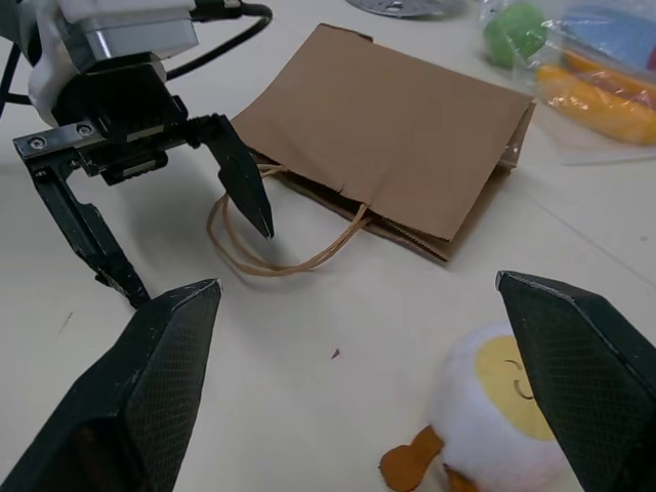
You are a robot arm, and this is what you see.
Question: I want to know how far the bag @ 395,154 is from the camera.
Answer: 0.299 m

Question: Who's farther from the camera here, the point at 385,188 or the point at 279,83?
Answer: The point at 279,83

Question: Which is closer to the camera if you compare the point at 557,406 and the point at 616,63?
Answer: The point at 557,406

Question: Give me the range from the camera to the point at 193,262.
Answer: 0.256 m

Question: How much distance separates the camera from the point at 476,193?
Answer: 0.280 m

